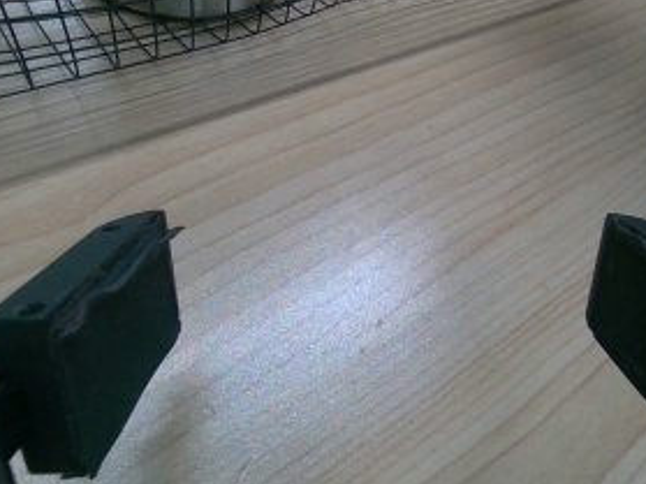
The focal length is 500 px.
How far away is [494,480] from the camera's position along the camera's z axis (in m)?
0.12

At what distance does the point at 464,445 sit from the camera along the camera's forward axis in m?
0.12

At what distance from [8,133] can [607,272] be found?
167 mm

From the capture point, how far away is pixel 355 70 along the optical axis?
199mm

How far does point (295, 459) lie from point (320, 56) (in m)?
0.15

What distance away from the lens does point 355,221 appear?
158 millimetres

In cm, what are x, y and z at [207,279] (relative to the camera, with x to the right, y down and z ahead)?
(-3.1, 1.0, 14.0)

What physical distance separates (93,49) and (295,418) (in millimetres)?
149

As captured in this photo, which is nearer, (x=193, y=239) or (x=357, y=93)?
(x=193, y=239)

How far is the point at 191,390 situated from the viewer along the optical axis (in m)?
0.12

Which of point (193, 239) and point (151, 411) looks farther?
point (193, 239)

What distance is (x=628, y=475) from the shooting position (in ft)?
0.41

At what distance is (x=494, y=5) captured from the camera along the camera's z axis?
24.5 cm

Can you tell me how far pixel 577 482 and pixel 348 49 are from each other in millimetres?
171

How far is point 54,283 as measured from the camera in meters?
0.07

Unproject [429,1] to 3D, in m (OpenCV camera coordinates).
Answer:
(0.051, -0.115, 0.237)

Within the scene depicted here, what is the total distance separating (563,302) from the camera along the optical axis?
151 millimetres

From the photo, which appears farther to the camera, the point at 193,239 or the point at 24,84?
the point at 24,84

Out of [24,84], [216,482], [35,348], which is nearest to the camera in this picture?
[35,348]

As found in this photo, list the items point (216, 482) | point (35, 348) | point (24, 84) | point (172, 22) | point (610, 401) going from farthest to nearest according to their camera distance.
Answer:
point (172, 22) → point (24, 84) → point (610, 401) → point (216, 482) → point (35, 348)

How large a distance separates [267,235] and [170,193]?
3.2 centimetres

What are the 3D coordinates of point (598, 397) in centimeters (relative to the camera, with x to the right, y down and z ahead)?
(7.7, 4.3, 13.5)

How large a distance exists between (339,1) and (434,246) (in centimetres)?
13.2
